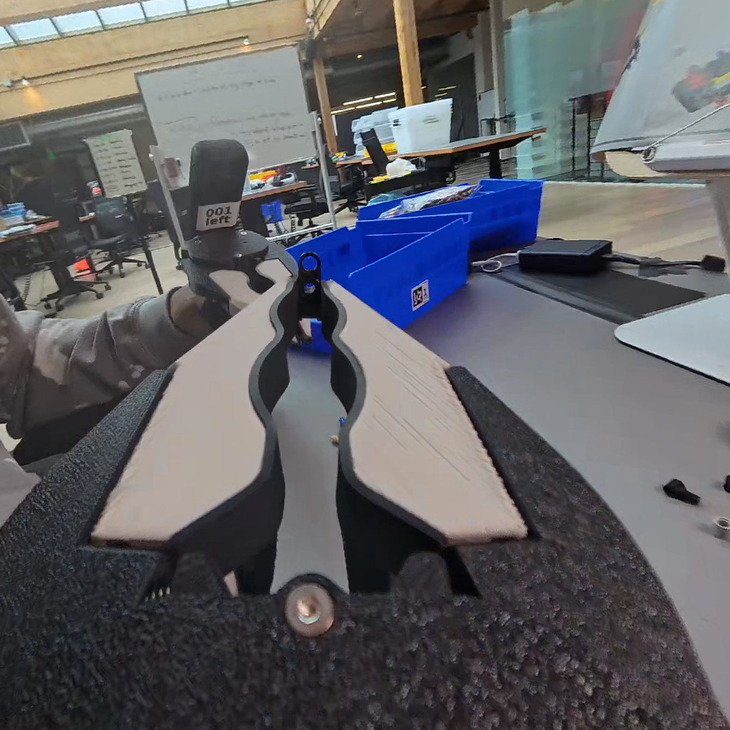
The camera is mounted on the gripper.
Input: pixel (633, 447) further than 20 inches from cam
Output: No.
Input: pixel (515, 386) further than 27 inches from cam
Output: No.
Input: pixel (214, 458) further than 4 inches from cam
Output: No.
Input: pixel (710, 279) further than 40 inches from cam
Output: No.
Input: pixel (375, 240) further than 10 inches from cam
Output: Yes.
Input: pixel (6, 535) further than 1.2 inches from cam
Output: Yes.
